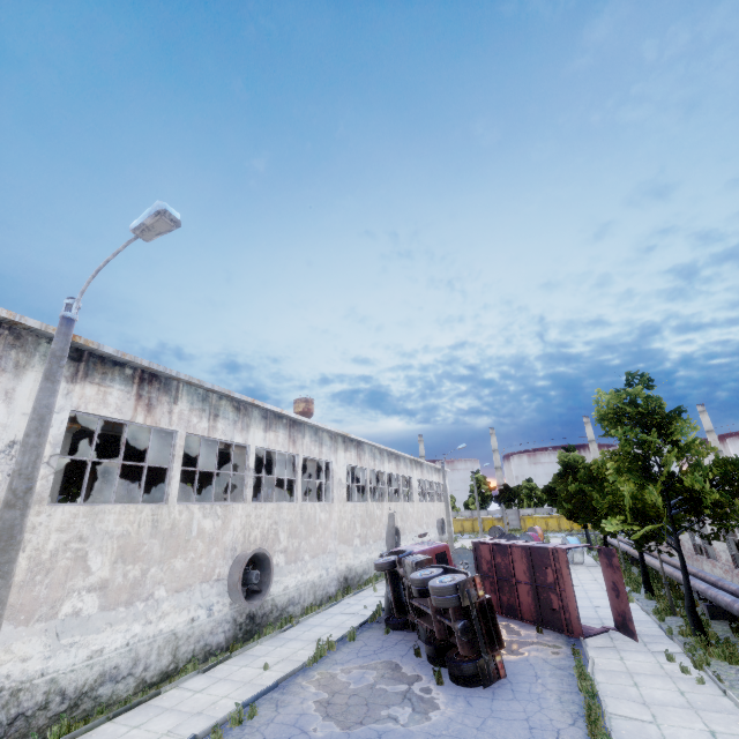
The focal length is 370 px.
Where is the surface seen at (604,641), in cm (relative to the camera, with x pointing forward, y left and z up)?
(1356, -862, -998)

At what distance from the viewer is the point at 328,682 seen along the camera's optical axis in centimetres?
1134

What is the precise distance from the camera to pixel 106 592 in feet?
35.5

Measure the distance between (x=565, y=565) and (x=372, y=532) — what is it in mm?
16347

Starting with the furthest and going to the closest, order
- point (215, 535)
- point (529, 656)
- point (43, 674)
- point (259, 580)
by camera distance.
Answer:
point (259, 580), point (215, 535), point (529, 656), point (43, 674)

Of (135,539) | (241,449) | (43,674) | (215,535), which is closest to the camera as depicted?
(43,674)

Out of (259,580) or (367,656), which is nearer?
(367,656)

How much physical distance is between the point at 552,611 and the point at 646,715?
20.7 ft

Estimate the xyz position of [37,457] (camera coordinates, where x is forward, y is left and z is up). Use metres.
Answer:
(6.12, 5.50, -1.46)

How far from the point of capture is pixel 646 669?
11344 mm

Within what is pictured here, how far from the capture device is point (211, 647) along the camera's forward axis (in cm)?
1374

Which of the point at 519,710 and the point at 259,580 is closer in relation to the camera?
the point at 519,710

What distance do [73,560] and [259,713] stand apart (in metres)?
6.52

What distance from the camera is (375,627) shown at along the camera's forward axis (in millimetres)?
16422

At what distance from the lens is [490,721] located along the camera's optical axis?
899 cm

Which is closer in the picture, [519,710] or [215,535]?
[519,710]

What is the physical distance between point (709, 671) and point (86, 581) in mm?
18038

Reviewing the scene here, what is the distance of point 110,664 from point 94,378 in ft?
27.3

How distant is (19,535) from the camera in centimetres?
572

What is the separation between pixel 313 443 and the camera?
2278 centimetres

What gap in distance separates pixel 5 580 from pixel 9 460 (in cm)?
539

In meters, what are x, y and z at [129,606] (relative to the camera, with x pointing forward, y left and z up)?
(11.35, 7.36, -7.29)

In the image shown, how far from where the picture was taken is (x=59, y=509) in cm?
1012
